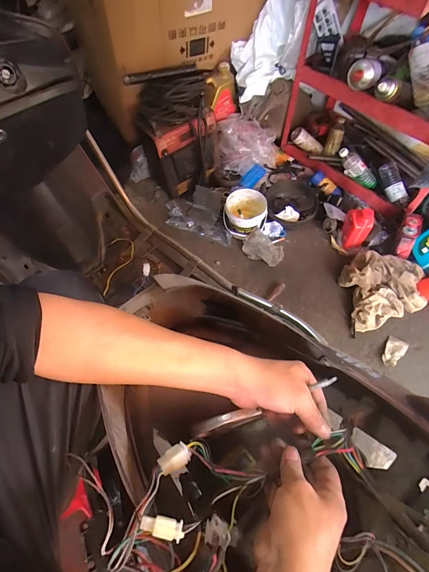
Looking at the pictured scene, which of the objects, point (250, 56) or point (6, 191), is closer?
point (6, 191)

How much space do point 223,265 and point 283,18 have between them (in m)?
0.944

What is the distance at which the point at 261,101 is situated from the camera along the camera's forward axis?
127.8 cm

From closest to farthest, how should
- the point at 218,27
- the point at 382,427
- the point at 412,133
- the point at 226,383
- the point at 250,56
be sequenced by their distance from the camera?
the point at 226,383, the point at 382,427, the point at 412,133, the point at 218,27, the point at 250,56

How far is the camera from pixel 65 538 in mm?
873

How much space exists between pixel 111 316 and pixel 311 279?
1002 mm

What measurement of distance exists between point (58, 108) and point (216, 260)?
78.0 cm

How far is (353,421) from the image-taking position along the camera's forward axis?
364 mm

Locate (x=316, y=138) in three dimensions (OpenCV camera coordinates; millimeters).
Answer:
(454, -658, 1354)

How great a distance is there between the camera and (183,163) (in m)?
1.264

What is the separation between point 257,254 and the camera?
1223 millimetres

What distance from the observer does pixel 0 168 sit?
0.571 meters

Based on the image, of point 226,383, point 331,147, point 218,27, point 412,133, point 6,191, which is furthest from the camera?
point 331,147

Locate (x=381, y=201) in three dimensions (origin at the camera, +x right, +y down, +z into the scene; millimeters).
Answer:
(680, -343, 1234)

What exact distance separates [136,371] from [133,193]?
4.029ft

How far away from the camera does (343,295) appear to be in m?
1.171

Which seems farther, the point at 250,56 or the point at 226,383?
the point at 250,56

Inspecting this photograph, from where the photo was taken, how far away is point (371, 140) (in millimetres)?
1308

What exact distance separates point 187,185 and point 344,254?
0.732 metres

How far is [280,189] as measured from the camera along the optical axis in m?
1.359

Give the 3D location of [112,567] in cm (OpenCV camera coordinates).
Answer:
(-10.3, 28.4, 30.6)

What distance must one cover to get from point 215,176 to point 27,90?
1003 mm

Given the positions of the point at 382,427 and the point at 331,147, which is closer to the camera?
the point at 382,427
